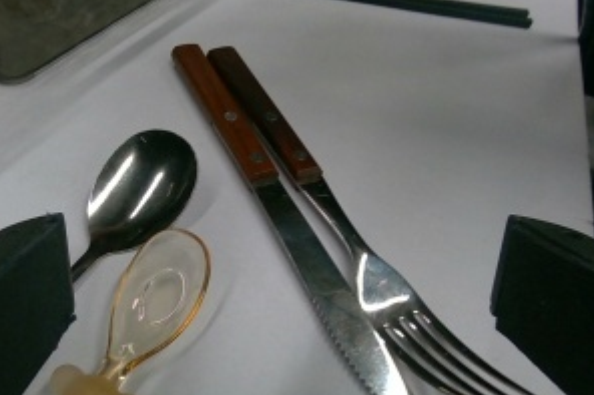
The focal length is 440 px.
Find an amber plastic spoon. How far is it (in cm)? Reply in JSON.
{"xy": [153, 295], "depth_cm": 14.7}
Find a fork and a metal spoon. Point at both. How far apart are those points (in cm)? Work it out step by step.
Fork: at (394, 299), depth ≈ 15.4 cm
Metal spoon: at (145, 179), depth ≈ 16.2 cm
Difference in the image plane ≈ 10.0 cm
Depth difference = 16.2 - 15.4 = 0.8 cm
Straight-line distance = √(difference in the image plane² + depth difference²) = √(10.0² + 0.8²) = 10.0 cm
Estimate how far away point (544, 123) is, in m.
0.240
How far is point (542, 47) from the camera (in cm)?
29.8
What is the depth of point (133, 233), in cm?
15.8
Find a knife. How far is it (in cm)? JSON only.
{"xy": [289, 231], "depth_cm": 16.6}
